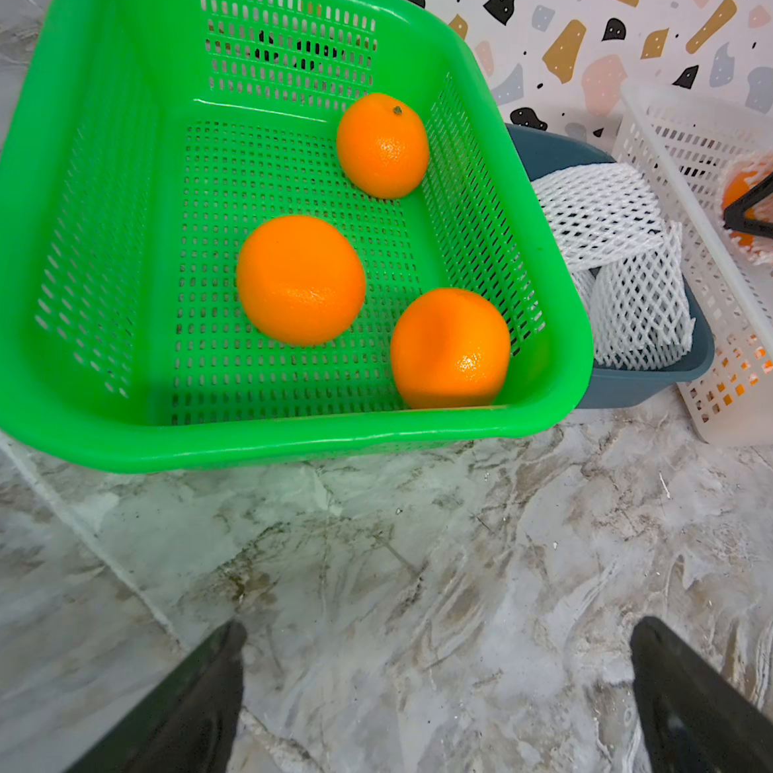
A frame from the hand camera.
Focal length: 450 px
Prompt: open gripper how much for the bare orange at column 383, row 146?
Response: 73 mm.

